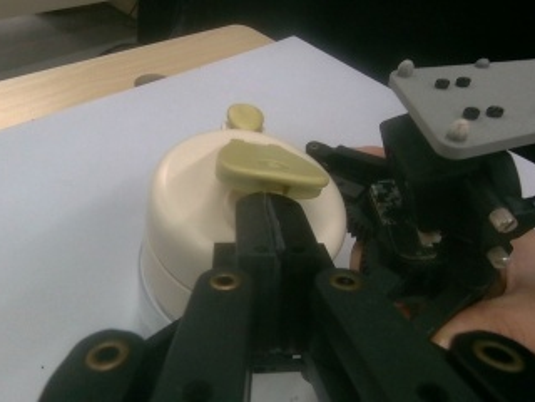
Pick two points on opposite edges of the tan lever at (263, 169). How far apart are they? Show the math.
Real size ≈ 3.5 cm
Edge pixels: (216, 163), (328, 179)
Apparent size = sqrt((328 - 216)^2 + (179 - 163)^2) = 113 px
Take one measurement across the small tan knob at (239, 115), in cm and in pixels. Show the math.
Real size ≈ 1.8 cm
Edge pixels: (226, 114), (263, 119)
Apparent size = sqrt((263 - 226)^2 + (119 - 114)^2) = 37 px
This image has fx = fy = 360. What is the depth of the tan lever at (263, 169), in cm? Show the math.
Depth = focal length * real size / apparent size = 360 * 3.5 / 113 = 11.2 cm
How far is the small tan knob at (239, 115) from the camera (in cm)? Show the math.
Depth = focal length * real size / apparent size = 360 * 1.8 / 37 = 17.5 cm
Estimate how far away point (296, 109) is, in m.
0.404
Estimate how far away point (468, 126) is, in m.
0.102
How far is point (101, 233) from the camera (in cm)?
24.8
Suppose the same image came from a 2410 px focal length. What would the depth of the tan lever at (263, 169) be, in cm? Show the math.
Depth = focal length * real size / apparent size = 2410 * 3.5 / 113 = 74.6 cm
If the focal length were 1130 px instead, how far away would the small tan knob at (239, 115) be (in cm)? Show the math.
Depth = focal length * real size / apparent size = 1130 * 1.8 / 37 = 55.0 cm
